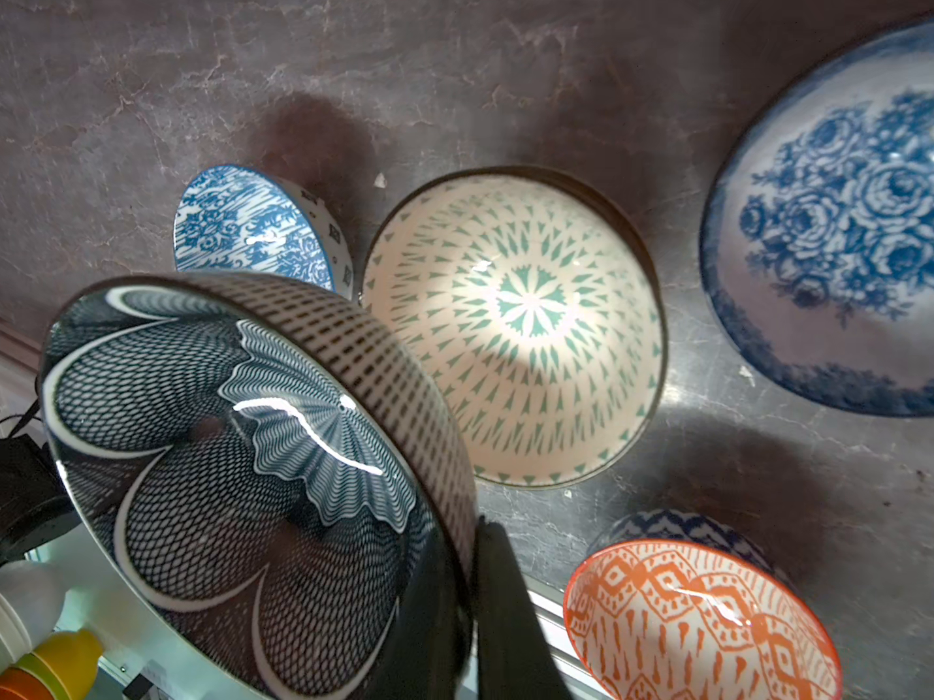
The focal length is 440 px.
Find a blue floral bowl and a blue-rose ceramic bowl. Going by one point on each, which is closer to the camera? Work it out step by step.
Blue floral bowl: at (897, 236), depth ≈ 17.4 cm
Blue-rose ceramic bowl: at (249, 222), depth ≈ 28.5 cm
Comparison: 17.4 < 28.5
Closer: blue floral bowl
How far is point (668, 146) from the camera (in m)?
0.203
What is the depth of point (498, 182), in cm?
14.7
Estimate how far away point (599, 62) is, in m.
0.203
